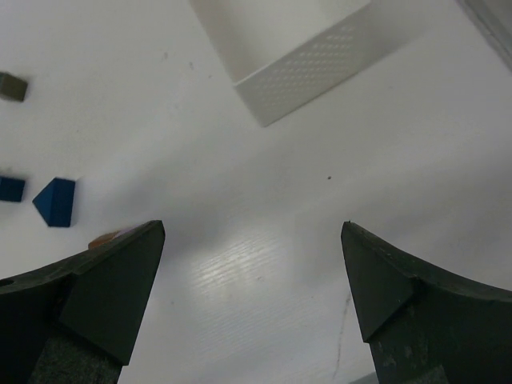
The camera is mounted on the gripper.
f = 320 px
### Stitching this image onto the right end of a panorama, would the dark blue block @ <54, 202> sit nearer the stitch line than the far edge?
Options: yes | no
yes

### If the dark blue block @ <54, 202> were dragged vertically to the bottom of the photo, would the bottom-left quarter contain it?
Options: no | yes
yes

